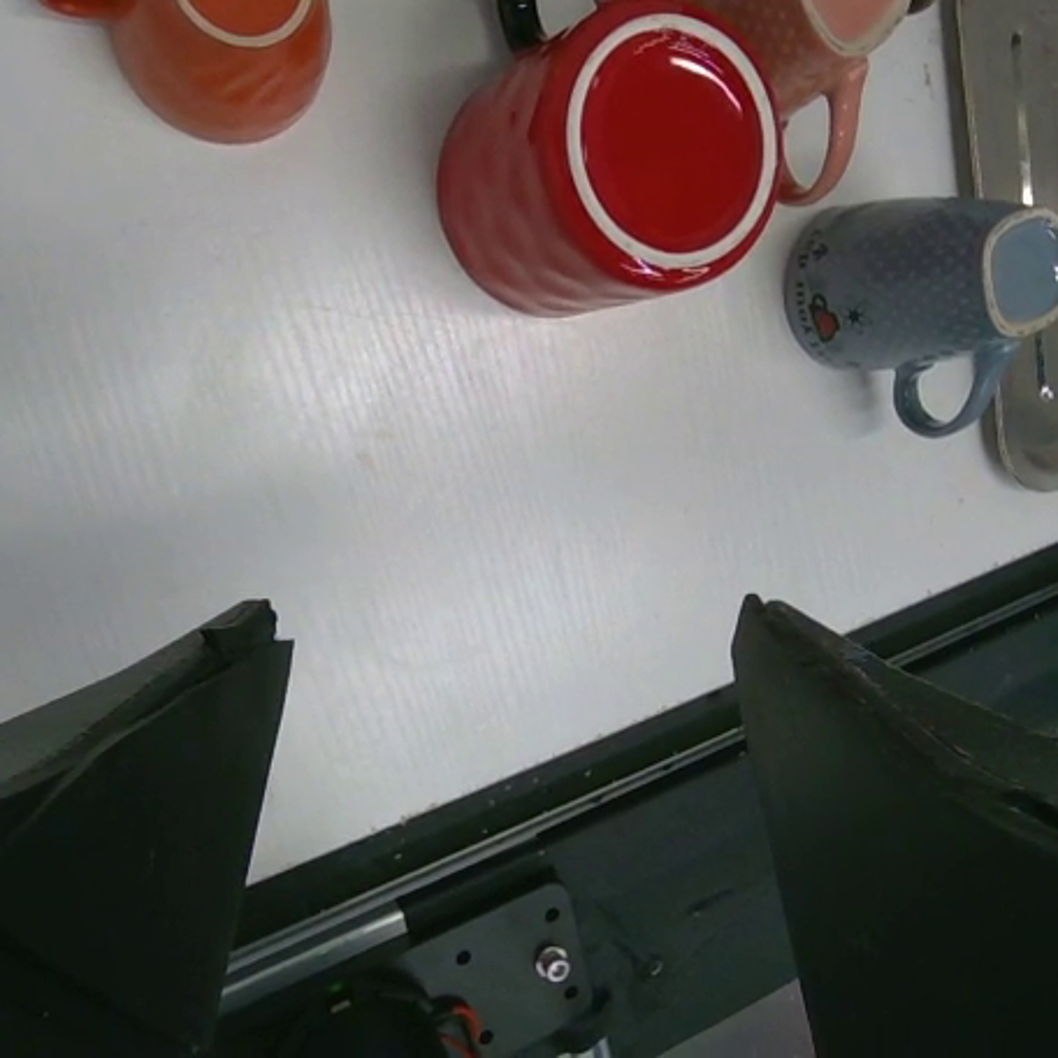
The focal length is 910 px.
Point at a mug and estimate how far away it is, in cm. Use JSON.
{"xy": [899, 286], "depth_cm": 33.2}
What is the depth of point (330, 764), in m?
0.334
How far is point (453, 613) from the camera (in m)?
0.344
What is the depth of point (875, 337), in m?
0.351
